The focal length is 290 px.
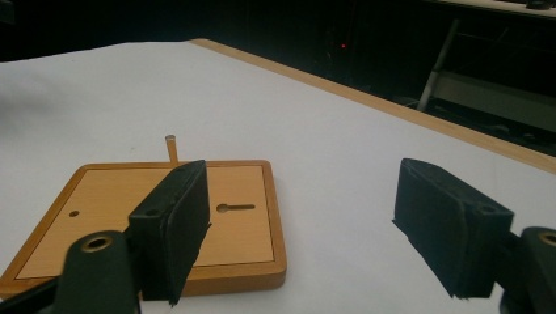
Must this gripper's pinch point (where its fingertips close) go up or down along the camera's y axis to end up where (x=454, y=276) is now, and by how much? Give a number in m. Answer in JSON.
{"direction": "down", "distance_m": 0.022}

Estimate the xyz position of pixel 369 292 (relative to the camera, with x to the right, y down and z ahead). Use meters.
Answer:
(0.065, 0.095, 0.199)

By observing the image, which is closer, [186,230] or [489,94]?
[186,230]

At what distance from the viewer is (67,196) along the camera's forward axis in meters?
0.219

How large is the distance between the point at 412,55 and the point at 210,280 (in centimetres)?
186.6

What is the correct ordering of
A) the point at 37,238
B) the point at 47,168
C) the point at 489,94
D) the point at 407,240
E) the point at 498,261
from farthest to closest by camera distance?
1. the point at 489,94
2. the point at 47,168
3. the point at 407,240
4. the point at 37,238
5. the point at 498,261

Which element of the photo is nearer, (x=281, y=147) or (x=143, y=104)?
(x=281, y=147)

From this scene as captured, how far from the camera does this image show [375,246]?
0.754ft

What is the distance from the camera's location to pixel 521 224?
263 mm

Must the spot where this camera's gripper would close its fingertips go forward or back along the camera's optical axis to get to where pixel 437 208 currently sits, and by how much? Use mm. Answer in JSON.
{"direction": "back", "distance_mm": 34}

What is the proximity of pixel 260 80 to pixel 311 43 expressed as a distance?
158.2 cm

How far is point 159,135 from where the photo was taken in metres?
0.331

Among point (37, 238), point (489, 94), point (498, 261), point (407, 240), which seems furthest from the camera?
point (489, 94)

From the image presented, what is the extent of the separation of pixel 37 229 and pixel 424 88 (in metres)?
1.912

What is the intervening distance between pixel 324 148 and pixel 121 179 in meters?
0.213

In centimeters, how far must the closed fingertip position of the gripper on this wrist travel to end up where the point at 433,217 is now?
4.9

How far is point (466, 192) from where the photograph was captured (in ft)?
0.244

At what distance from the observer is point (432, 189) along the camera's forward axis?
0.080 metres

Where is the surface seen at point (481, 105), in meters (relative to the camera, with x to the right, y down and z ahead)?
(1.043, -0.268, 1.436)

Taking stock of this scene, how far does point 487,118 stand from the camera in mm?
1490

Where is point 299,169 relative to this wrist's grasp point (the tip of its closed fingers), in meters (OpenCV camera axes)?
(0.015, 0.004, 0.188)

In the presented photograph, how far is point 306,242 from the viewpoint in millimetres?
227

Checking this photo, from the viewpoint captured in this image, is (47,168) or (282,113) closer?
(47,168)

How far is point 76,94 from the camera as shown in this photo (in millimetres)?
394

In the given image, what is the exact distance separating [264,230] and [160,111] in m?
0.250

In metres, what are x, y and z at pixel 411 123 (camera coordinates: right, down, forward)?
(0.193, -0.049, 0.407)

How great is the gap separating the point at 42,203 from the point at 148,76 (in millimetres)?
284
